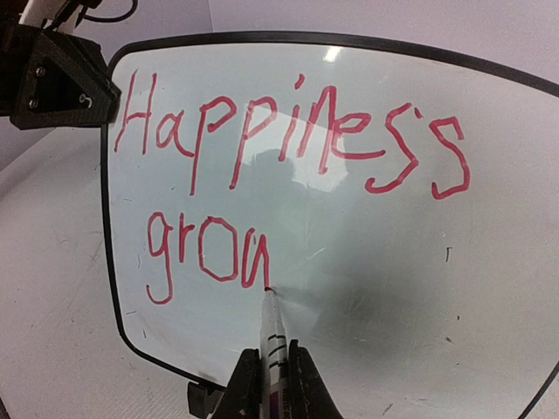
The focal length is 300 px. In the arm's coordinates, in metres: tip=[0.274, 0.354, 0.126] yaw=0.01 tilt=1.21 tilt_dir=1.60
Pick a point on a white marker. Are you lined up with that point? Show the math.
White marker: at (274, 336)
Going straight down, the gripper lands at: (285, 400)
Gap right in the picture ≈ -0.002 m
Gap up in the picture ≈ 0.009 m
Picture right, in the arm's axes = (cos(yaw), sin(yaw)) = (cos(0.01), sin(0.01)) = (1.000, 0.010)
Picture up, in the arm's axes = (-sin(yaw), cos(yaw)) = (-0.010, 1.000)
Move = gap right × picture right + gap up × picture up = -0.002 × (1.000, 0.010) + 0.009 × (-0.010, 1.000) = (-0.002, 0.009) m
Goal = tip + move = (0.274, 0.354) + (-0.002, 0.009) = (0.272, 0.363) m
Length of the move = √((-0.002)² + 0.009²) = 0.009 m
Lined up (within 0.02 m)? 0.009 < 0.02, so yes
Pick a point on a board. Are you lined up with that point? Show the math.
Board: at (393, 288)
Going straight down, the gripper lands at: (285, 400)
Gap right in the picture ≈ 0.051 m
Gap up in the picture ≈ 0.033 m
Picture right, in the arm's axes = (cos(yaw), sin(yaw)) = (cos(0.01), sin(0.01)) = (1.000, 0.010)
Picture up, in the arm's axes = (-sin(yaw), cos(yaw)) = (-0.010, 1.000)
Move = gap right × picture right + gap up × picture up = 0.051 × (1.000, 0.010) + 0.033 × (-0.010, 1.000) = (0.051, 0.034) m
Goal = tip + move = (0.274, 0.354) + (0.051, 0.034) = (0.325, 0.388) m
Length of the move = √(0.051² + 0.034²) = 0.061 m
Lined up (within 0.02 m)? 0.061 ≥ 0.02, so no
